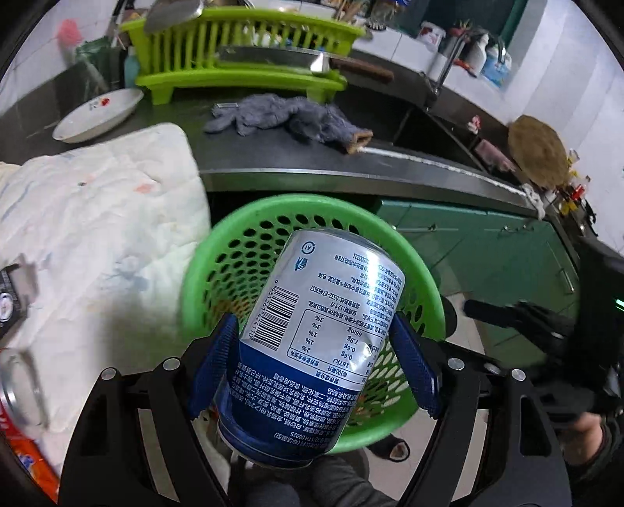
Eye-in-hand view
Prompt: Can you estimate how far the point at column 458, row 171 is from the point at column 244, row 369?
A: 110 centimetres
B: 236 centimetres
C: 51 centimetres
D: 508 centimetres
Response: C

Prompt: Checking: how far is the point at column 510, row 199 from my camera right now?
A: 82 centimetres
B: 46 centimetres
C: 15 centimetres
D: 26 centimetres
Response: B

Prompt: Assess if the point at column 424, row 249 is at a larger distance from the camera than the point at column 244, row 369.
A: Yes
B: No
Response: A

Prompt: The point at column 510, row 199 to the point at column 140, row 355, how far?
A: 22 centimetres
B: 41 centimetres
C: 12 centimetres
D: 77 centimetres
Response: D

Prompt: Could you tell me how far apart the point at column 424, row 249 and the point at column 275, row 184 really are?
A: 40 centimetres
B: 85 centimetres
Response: A

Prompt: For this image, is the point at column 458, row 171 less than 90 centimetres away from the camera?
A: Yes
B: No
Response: A

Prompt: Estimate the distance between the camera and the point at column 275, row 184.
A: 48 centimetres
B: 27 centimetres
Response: B

